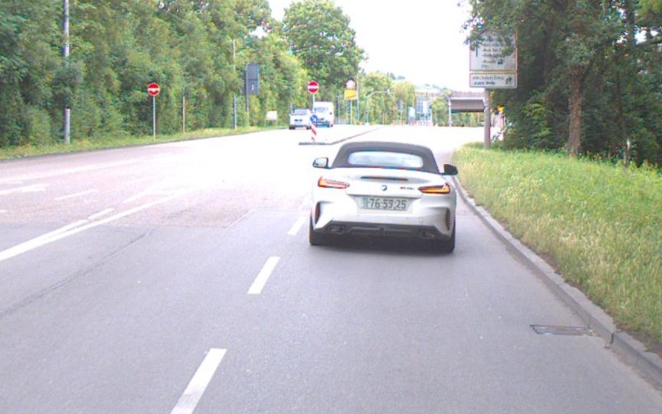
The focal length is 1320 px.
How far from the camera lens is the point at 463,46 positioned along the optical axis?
153 ft

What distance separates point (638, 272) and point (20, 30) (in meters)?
33.3

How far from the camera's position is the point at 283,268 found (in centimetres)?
1426

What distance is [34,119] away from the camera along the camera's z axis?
47.2 m

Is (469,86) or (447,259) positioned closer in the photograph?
(447,259)

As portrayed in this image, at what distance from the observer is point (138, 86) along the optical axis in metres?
66.8

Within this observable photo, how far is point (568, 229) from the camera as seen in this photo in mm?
17638

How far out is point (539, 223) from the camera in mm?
17559

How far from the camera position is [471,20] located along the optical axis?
46.3 metres

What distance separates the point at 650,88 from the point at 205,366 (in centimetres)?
6088

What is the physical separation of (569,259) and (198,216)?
7930 millimetres

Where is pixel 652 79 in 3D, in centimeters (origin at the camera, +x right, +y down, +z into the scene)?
(1488, -563, 6047)

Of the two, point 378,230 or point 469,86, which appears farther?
point 469,86

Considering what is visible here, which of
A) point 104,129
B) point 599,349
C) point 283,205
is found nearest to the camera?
point 599,349

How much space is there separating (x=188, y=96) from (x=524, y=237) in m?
62.3

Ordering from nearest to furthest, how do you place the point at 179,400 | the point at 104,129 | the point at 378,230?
1. the point at 179,400
2. the point at 378,230
3. the point at 104,129

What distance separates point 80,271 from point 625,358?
6127 millimetres

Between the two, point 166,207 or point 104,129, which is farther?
point 104,129

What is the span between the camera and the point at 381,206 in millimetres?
15801

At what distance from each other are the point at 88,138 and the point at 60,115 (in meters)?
3.39

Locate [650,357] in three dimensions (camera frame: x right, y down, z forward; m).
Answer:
(2.19, 0.98, 9.09)

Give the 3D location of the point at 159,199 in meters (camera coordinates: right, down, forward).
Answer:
(-3.14, -0.13, 24.48)

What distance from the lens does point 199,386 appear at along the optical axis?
7.98m
